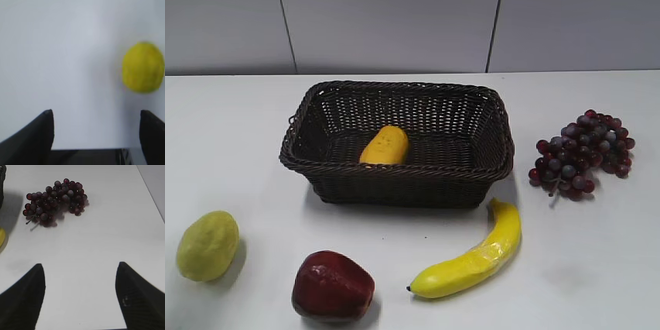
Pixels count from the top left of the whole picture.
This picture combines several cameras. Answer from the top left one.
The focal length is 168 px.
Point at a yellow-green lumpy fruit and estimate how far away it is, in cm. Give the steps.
Position in the image: (143, 67)
Endpoints: (143, 42), (143, 93)
Apparent size = 93 - 42 = 51 px
Actual size ≈ 7.1 cm
Distance = focal length × actual size / apparent size = 168 × 7.1 / 51 = 23.4 cm
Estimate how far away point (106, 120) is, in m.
0.316
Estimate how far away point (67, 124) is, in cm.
33.1
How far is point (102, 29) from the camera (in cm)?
28.1
